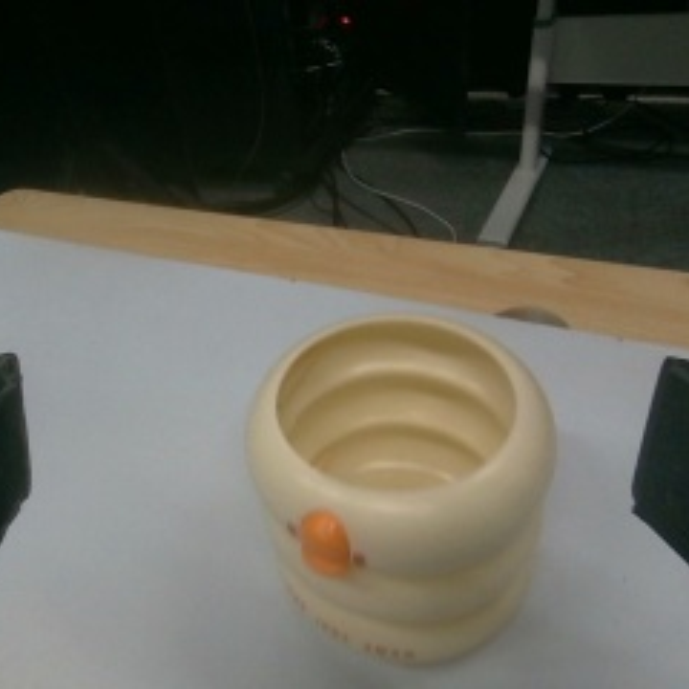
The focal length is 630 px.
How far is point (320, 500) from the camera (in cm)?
18.4
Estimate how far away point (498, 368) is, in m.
0.213
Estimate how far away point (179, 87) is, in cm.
155.0
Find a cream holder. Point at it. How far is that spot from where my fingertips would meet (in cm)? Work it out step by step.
Where the fingertips would meet: pixel (315, 391), depth ≈ 11.2 cm
Cream holder: pixel (400, 440), depth ≈ 25.9 cm
Ahead = object depth - fingertip depth = 25.9 - 11.2 = 14.7 cm
Right of the fingertips ≈ 4.7 cm
Down from the fingertips ≈ 3.1 cm
Total distance = √(ahead² + right² + down²) = √(14.7² + 4.7² + 3.1²) = 15.7 cm
